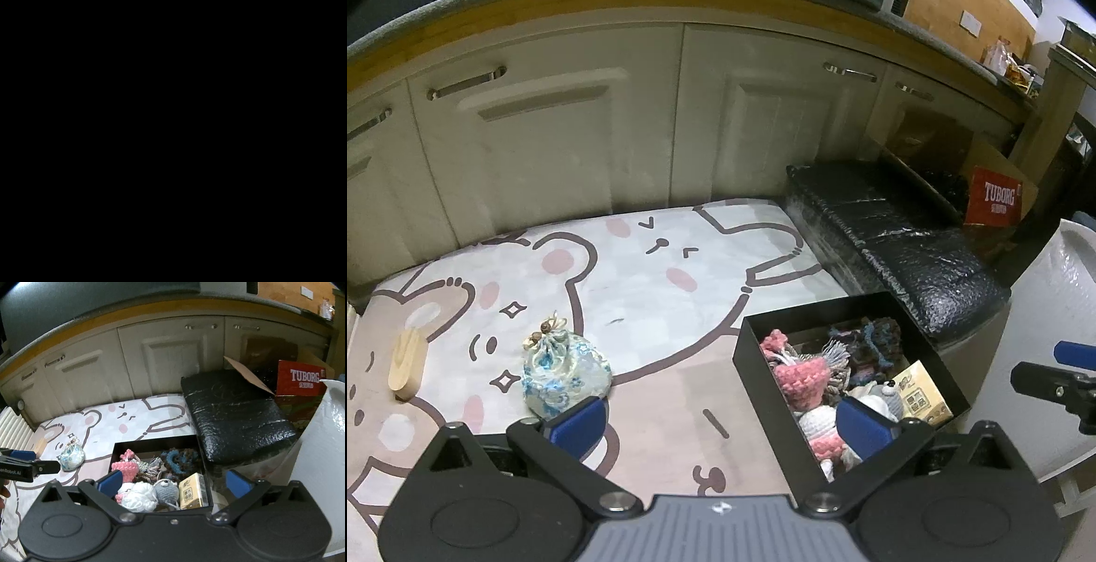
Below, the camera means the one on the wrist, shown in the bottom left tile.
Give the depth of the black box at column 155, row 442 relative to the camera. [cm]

37.6

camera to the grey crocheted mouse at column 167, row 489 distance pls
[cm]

28.8

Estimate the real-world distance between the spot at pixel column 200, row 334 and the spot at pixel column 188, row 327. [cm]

5.0

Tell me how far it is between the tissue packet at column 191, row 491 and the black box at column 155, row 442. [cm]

14.6

